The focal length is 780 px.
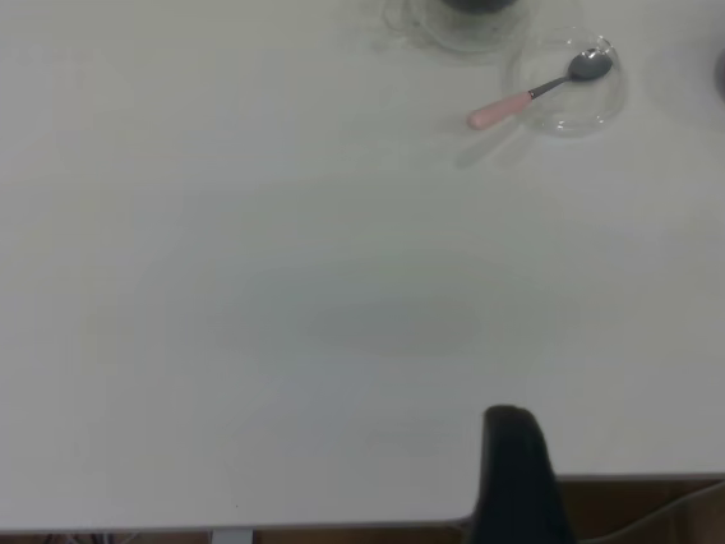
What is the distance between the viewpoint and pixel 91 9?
2.049 ft

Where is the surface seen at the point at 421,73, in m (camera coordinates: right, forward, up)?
(0.045, 0.588, 0.149)

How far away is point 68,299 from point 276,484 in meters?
0.185

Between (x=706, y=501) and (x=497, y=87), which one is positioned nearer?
(x=497, y=87)

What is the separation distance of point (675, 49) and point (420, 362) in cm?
31.6

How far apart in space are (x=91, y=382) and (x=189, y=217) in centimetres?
12.6

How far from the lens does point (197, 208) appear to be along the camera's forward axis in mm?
543

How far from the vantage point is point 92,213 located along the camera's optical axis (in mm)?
545

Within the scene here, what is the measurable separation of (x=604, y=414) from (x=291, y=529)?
199 mm

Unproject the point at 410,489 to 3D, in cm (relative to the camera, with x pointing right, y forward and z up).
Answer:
(2.8, 45.7, -12.8)

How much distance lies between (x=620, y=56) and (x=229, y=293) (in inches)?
13.35

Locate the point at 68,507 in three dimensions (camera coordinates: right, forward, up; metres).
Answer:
(-0.170, 0.460, -0.136)

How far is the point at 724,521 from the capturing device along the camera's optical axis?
1.168 meters

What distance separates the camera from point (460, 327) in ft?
1.636

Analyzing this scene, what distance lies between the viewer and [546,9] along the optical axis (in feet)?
1.998

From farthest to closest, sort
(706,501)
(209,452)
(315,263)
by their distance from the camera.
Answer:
(706,501) > (315,263) > (209,452)

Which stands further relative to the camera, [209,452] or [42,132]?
[42,132]

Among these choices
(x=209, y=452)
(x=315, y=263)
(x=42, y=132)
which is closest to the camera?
(x=209, y=452)

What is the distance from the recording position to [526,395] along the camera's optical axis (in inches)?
18.82

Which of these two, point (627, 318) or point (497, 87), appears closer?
point (627, 318)

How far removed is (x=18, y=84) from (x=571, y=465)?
18.66 inches

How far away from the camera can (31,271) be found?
1.729ft

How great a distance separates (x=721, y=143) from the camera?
1.806 feet
